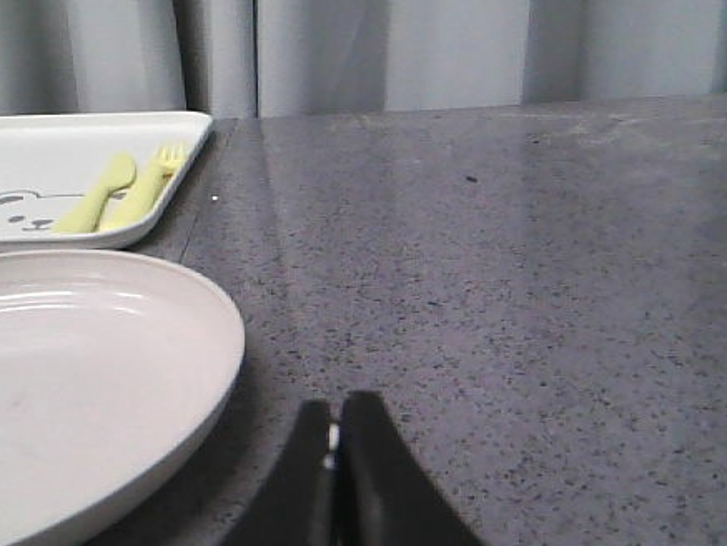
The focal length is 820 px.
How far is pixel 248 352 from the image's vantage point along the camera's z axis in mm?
338

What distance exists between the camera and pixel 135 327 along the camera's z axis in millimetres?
345

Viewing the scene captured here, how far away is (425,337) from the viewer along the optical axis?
34.5 centimetres

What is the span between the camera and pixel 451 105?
28.40 inches

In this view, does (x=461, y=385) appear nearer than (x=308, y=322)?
Yes

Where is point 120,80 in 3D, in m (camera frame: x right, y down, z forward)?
(-0.207, -0.164, 0.687)

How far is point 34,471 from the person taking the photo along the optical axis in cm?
27.0

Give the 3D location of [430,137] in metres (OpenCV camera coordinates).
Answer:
(0.051, -0.104, 0.625)

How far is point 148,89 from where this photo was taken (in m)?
0.684

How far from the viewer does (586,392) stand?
0.305m

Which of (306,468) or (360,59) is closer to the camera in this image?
(306,468)

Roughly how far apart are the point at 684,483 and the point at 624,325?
10.0 centimetres

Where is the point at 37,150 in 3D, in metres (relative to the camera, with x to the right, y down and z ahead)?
(-0.246, -0.092, 0.608)

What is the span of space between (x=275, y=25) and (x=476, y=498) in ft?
1.672

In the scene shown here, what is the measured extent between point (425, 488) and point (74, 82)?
2.295 feet

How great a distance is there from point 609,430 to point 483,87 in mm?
479

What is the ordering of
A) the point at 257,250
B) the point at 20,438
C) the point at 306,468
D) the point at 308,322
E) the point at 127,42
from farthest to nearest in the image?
1. the point at 127,42
2. the point at 257,250
3. the point at 308,322
4. the point at 20,438
5. the point at 306,468

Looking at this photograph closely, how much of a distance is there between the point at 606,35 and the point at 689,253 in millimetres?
365

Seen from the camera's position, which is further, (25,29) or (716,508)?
(25,29)

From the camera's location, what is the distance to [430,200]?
0.496 metres

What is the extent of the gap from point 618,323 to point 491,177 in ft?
0.662

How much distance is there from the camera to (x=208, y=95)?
706mm

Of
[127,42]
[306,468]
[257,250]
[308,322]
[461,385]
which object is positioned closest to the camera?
[306,468]
